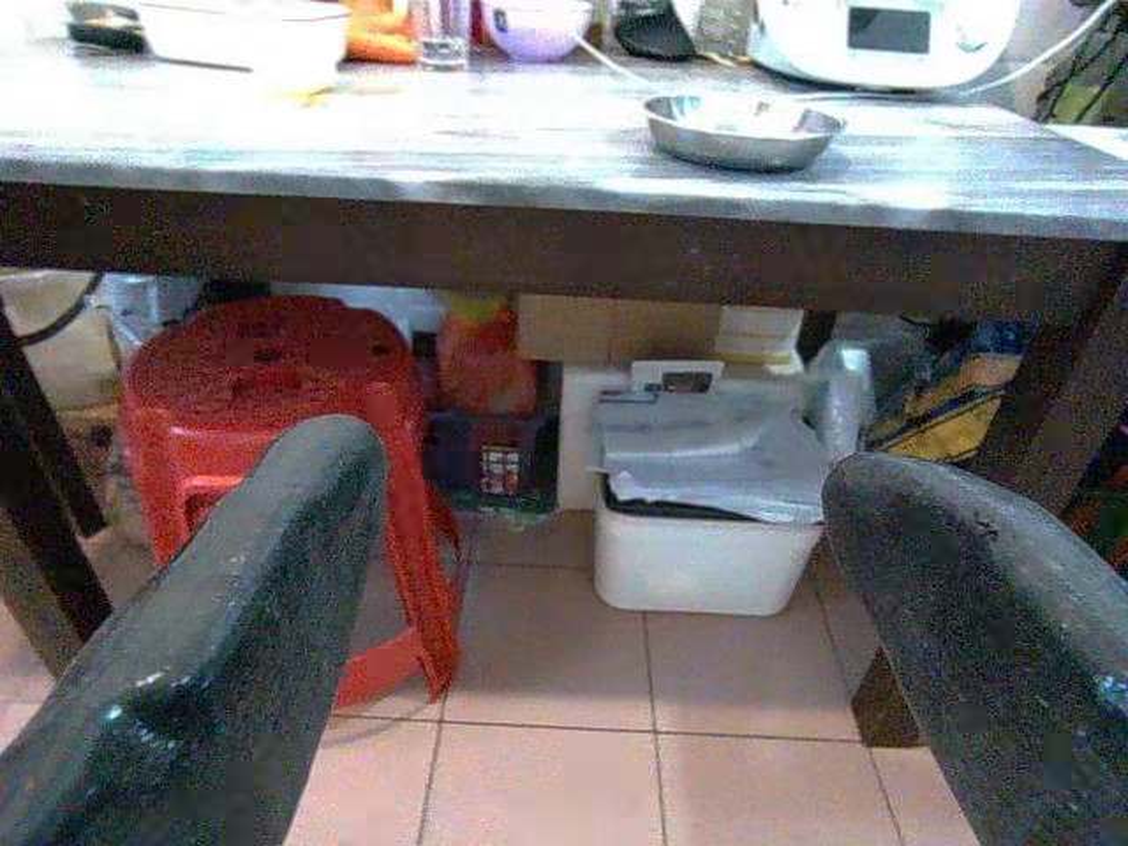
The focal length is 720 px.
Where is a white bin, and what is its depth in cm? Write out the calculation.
Location: (705, 531)
Edge pixels: (595, 553), (800, 576)
Size in the image = √((800 − 595)² + (576 − 553)²) = 206 px
Actual size ≈ 30.5 cm
Depth = focal length × actual size ÷ size in the image = 720 × 30.5 ÷ 206 = 106.6 cm
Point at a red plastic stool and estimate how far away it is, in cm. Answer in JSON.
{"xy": [284, 378], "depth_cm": 74.9}
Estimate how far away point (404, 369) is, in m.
0.790
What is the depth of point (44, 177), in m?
0.480
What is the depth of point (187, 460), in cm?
68.3
